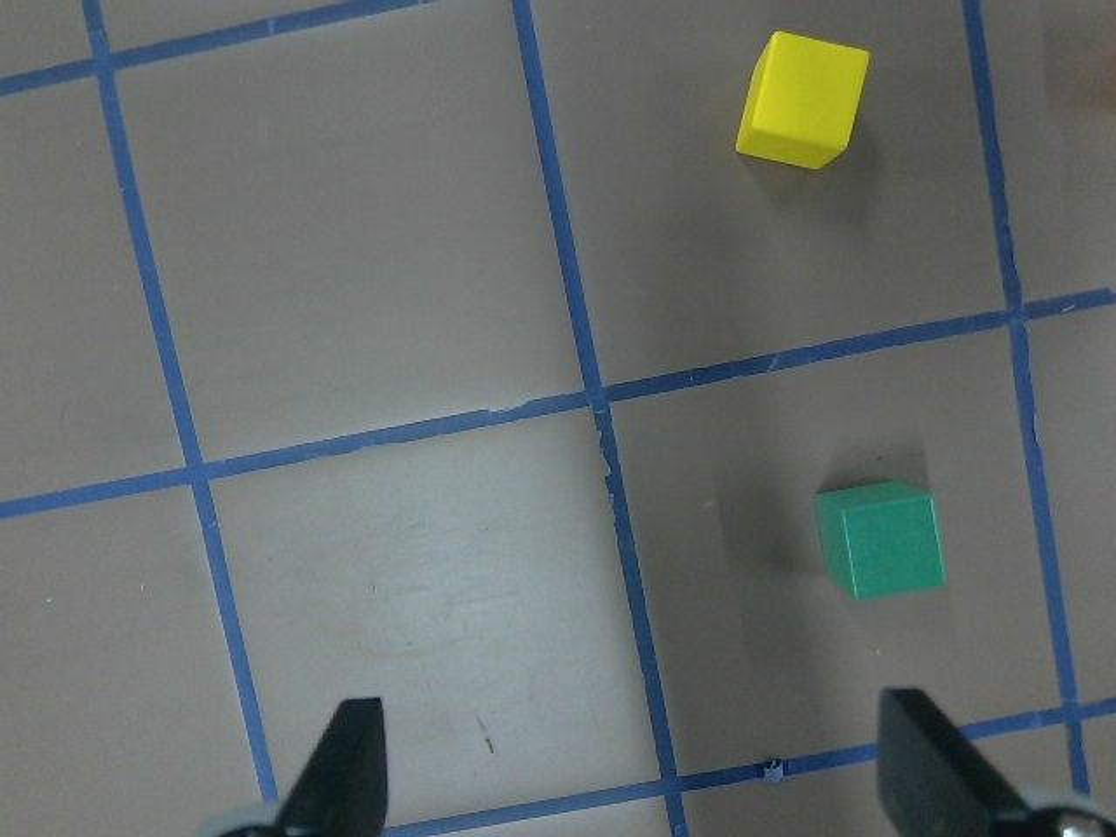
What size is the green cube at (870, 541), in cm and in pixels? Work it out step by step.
Physical size ≈ 6.1 cm
Endpoints: (824, 549), (937, 530)
Apparent size = √((937 − 824)² + (549 − 530)²) = 115 px
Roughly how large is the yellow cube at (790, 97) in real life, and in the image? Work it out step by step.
Physical size ≈ 5.4 cm
Endpoints: (749, 88), (856, 113)
Apparent size = √((856 − 749)² + (113 − 88)²) = 110 px
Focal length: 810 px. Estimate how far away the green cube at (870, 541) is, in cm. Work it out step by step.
Depth = focal length × physical size ÷ apparent size = 810 × 6.1 ÷ 115 = 43.0 cm
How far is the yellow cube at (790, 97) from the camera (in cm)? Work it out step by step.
Depth = focal length × physical size ÷ apparent size = 810 × 5.4 ÷ 110 = 39.8 cm
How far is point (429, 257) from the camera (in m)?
0.462
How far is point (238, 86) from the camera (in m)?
0.455
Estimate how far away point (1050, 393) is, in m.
0.462
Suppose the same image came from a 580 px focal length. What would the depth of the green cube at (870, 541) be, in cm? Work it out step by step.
Depth = focal length × physical size ÷ apparent size = 580 × 6.1 ÷ 115 = 30.8 cm
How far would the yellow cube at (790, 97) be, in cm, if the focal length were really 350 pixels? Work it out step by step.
Depth = focal length × physical size ÷ apparent size = 350 × 5.4 ÷ 110 = 17.2 cm
